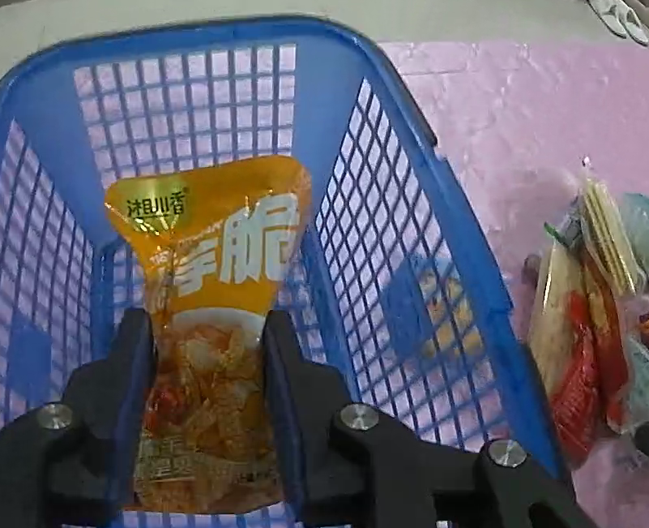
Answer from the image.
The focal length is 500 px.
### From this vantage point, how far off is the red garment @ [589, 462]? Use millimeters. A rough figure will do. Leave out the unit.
Can't see any red garment.

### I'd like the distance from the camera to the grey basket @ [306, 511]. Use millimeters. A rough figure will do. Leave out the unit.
Grey basket not found.

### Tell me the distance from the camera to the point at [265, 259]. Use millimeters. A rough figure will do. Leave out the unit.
125

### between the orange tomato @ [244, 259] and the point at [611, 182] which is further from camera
Not in the image.

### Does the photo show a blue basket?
Yes.

